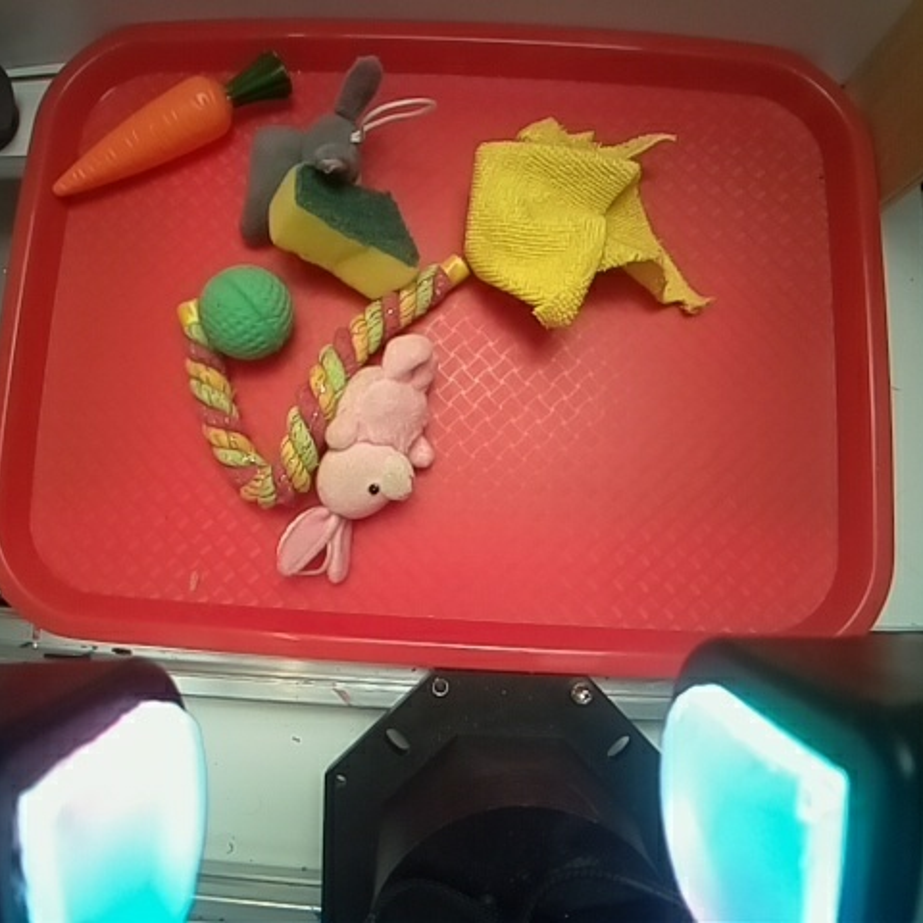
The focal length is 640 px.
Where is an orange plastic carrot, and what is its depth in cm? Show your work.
Pixel: (147, 133)
Edge pixels: (54, 182), (283, 68)
Span in pixels = √((283 - 54)² + (182 - 68)²) = 256 px
Real span ≈ 12.3 cm
Distance = focal length · real span / span in pixels = 640 · 12.3 / 256 = 30.8 cm
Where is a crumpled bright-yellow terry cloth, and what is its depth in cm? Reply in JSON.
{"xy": [554, 229], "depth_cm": 26.4}
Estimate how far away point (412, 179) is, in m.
0.298
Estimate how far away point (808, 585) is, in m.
0.276
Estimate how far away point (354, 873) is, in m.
0.256
